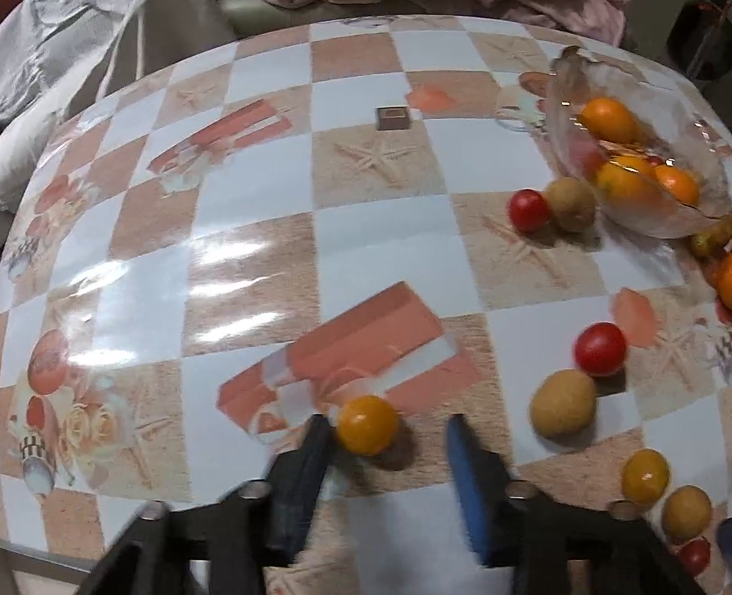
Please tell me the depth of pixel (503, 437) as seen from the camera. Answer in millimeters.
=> about 117 mm
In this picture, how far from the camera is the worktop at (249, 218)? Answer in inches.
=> about 6.5 in
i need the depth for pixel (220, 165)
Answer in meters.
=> about 0.186 m
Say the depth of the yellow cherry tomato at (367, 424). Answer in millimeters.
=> about 109 mm
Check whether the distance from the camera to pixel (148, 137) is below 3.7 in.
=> no
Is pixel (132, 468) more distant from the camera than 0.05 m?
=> yes
